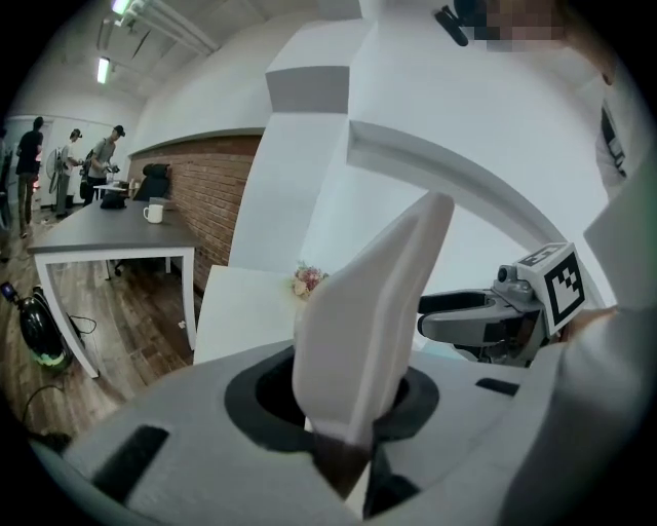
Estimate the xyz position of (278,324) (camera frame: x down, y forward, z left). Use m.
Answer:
(0.149, 0.338, 0.117)

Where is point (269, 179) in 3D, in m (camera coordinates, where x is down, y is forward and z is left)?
(-0.377, 0.639, 0.272)

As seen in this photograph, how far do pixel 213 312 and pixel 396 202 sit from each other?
80.2cm

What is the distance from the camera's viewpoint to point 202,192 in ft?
3.411

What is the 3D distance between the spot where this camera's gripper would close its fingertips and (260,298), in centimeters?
35.7

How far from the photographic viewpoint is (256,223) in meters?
0.691

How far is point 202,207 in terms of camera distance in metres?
1.059

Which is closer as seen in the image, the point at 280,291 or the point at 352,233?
the point at 280,291

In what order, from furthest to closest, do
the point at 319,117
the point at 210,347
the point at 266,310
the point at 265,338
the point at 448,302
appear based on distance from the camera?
the point at 319,117 > the point at 266,310 > the point at 265,338 > the point at 210,347 > the point at 448,302

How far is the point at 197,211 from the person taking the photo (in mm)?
1083

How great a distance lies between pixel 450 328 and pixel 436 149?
73.2cm

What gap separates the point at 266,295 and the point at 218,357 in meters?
0.235

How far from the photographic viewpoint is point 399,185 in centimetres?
65.9

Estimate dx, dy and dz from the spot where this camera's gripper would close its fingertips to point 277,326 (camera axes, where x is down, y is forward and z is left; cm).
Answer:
(9.7, 22.0, 12.5)

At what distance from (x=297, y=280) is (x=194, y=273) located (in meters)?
1.408

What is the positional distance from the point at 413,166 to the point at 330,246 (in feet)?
1.896

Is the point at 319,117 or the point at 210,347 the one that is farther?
the point at 319,117

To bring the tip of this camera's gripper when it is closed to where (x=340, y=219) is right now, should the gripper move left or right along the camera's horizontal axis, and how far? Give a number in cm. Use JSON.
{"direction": "right", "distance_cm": 5.2}

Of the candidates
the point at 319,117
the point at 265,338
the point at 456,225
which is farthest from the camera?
the point at 456,225

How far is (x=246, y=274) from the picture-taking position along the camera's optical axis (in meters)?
0.494

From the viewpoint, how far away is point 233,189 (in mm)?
941

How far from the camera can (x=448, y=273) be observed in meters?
0.648

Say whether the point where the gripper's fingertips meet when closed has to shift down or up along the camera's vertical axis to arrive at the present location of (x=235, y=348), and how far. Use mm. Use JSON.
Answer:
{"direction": "down", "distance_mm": 106}

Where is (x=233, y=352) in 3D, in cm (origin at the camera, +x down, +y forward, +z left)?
(16.2, 22.3, 16.7)

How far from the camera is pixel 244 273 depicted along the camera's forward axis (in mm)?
492

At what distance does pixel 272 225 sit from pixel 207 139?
1.276 meters
